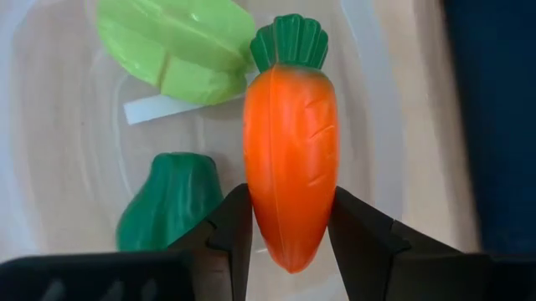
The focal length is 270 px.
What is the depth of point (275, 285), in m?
0.154
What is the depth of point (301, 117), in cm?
9.2
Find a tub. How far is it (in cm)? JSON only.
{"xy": [59, 150], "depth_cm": 15.5}
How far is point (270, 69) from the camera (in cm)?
9.9
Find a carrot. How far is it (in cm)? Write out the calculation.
Location: (290, 167)
Edges: (244, 143), (338, 143)
Size in the image = 338 - 244 = 94 px
Physical size ~ 3.4 cm
Distance = focal length * physical size / size in the image = 270 * 3.4 / 94 = 9.8 cm
